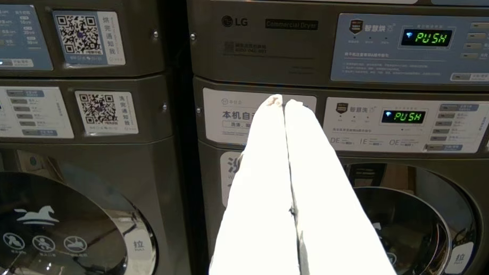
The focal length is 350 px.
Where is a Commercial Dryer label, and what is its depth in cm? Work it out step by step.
Location: (291, 24)
Edge pixels: (265, 23), (317, 25)
Apparent span = √((317 - 265)² + (25 - 23)²) = 52 px
Actual span ≈ 7.7 cm
Depth = focal length × actual span / apparent span = 350 × 7.7 / 52 = 51.8 cm
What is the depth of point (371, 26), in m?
0.505
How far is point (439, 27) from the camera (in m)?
0.501
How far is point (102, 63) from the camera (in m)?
0.576
